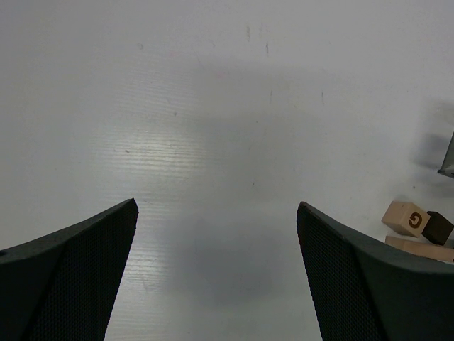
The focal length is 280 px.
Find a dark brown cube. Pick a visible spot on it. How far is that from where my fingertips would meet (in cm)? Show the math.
Where the fingertips would meet: at (214, 205), depth ≈ 14.9 cm
Dark brown cube: at (438, 227), depth ≈ 32.4 cm
Forward = object depth − fingertip depth = 32.4 − 14.9 = 17.5 cm
Right of the fingertips ≈ 25.7 cm
Down from the fingertips ≈ 4.8 cm
Straight-line distance = √(forward² + right² + down²) = √(17.5² + 25.7² + 4.8²) = 31.5 cm
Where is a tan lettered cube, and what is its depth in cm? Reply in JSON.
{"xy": [406, 217], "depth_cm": 30.5}
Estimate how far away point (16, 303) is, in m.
0.07
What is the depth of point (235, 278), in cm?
30.1
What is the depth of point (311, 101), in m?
0.32
